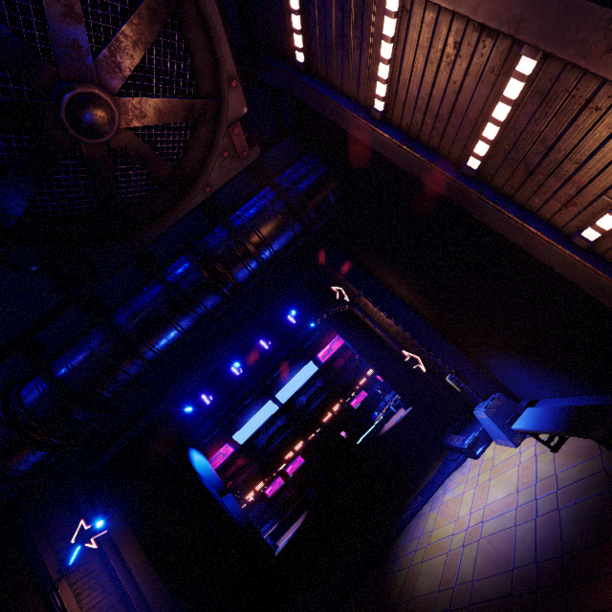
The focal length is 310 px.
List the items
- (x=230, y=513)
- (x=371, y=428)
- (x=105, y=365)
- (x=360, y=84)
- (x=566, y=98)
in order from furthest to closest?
(x=371, y=428)
(x=230, y=513)
(x=105, y=365)
(x=360, y=84)
(x=566, y=98)

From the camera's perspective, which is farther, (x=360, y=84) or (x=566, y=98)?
(x=360, y=84)

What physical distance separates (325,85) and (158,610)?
16224 mm

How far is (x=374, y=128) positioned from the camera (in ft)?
15.9

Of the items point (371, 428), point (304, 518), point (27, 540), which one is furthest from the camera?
point (371, 428)

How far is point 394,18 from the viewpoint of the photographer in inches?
141

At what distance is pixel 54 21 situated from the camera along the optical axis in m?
3.26

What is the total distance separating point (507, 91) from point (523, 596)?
668 cm

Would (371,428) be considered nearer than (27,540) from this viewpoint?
No

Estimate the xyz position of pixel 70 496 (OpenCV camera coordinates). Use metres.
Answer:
(-8.85, 7.16, 11.48)

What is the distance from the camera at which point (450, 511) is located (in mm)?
7789

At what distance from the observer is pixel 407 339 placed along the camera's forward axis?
11.2 m

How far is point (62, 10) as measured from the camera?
10.6ft

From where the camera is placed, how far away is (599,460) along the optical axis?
526 cm

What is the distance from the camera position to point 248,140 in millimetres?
6164

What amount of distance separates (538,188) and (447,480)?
28.9ft

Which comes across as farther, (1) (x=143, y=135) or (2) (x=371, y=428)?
(2) (x=371, y=428)

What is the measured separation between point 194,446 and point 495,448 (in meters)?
22.4

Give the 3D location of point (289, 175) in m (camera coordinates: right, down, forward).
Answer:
(-0.42, -3.30, 7.74)

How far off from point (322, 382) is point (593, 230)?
26625 millimetres

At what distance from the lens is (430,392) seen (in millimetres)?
16703

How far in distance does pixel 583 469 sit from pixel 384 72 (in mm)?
7248

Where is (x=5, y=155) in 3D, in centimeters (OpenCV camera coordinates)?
(-389, -195, 396)
